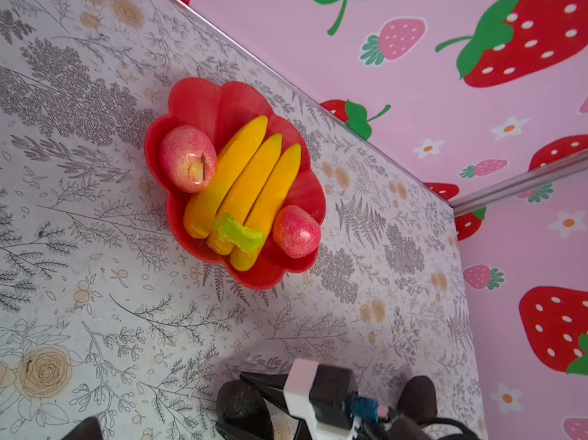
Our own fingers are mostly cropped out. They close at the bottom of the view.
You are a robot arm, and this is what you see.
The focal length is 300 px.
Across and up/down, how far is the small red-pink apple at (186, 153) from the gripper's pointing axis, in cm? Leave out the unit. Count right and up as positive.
-5.9, 4.7
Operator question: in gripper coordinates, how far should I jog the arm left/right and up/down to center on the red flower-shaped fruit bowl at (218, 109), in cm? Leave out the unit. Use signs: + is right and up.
-3.5, 8.3
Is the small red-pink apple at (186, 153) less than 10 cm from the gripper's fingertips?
no
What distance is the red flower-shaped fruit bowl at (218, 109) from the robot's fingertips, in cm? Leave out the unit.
37.4
